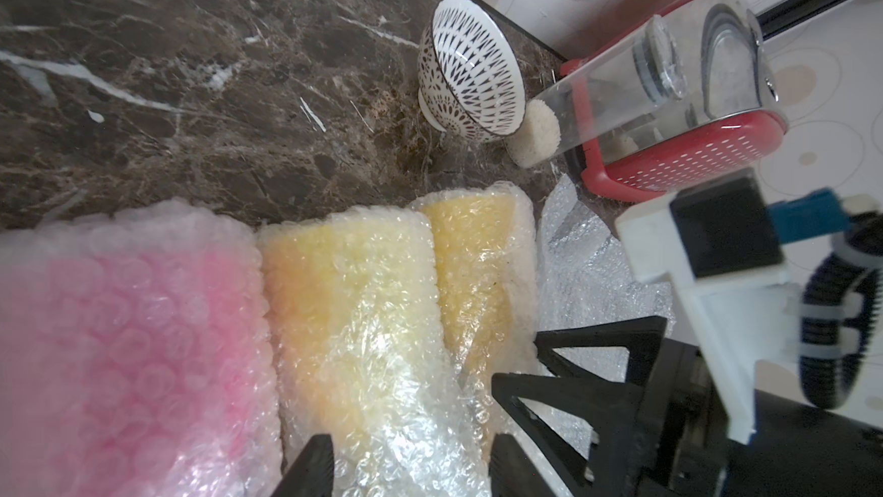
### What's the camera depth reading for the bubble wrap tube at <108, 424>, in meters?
Maybe 0.09 m.

